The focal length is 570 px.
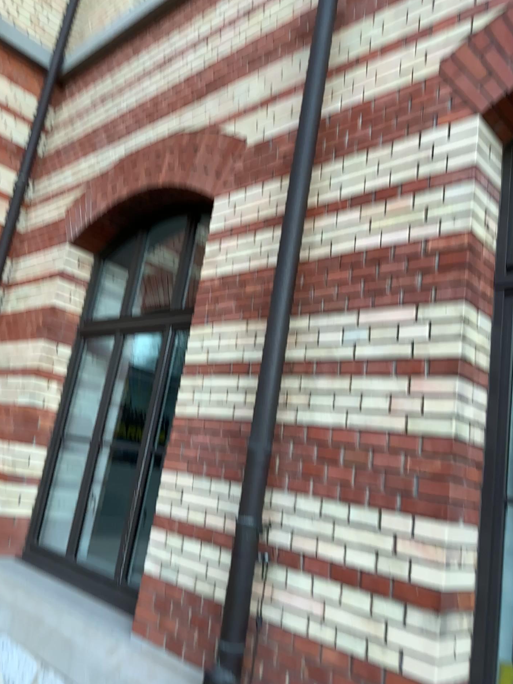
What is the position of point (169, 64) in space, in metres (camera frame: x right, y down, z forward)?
(-0.68, -2.17, 4.46)

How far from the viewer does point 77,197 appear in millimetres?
4782

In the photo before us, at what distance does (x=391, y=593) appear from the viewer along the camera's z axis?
1.96 m

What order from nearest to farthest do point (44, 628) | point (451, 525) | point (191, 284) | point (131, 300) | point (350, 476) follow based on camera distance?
point (451, 525)
point (350, 476)
point (44, 628)
point (191, 284)
point (131, 300)

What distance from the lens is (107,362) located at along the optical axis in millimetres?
4327

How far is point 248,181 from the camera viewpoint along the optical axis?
326 cm

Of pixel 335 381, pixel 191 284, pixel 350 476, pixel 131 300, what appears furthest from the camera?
pixel 131 300

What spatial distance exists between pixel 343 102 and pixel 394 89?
0.29 m

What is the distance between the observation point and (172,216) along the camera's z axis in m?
4.05

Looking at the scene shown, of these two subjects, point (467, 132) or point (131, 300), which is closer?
point (467, 132)

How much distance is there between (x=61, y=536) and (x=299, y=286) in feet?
9.47

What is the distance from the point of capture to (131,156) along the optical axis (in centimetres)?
436

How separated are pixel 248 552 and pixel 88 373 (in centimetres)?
271

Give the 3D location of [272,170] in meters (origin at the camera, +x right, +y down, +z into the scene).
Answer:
(0.09, -0.93, 3.11)

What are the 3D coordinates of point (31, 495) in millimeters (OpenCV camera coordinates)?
(-1660, 1132, 4238)

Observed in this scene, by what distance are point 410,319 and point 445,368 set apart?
0.81 feet

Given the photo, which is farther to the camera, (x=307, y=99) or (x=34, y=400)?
(x=34, y=400)

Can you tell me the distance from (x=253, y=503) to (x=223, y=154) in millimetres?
2175

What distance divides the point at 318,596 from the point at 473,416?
34.5 inches

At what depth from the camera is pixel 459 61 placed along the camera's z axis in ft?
8.00

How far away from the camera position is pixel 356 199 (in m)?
2.63

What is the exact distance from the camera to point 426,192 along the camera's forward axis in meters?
2.38
